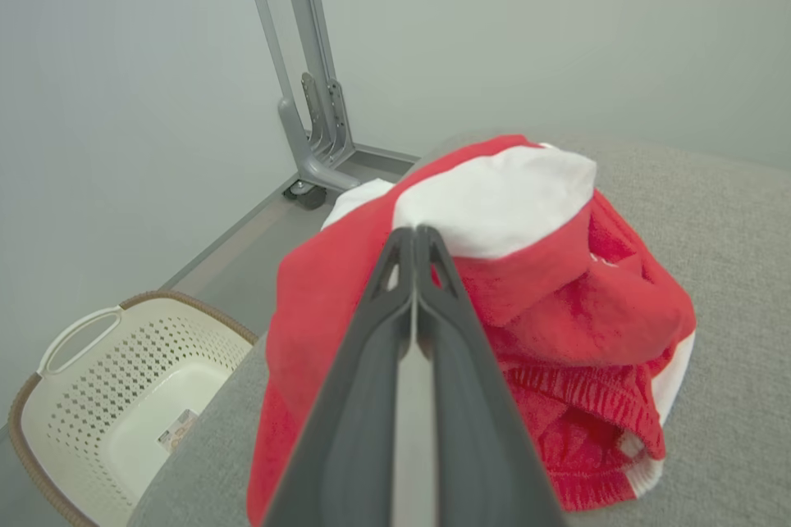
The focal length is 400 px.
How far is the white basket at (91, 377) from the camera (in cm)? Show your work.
Real span ≈ 19.6 cm
Edges: (48, 347), (165, 430)
Span in the image = √((165 − 48)² + (430 − 347)²) = 143 px
Distance from the camera = focal length × real span ÷ span in the image = 400 × 19.6 ÷ 143 = 54.8 cm
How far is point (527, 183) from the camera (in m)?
0.144
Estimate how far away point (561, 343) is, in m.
0.142
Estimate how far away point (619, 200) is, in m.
0.319
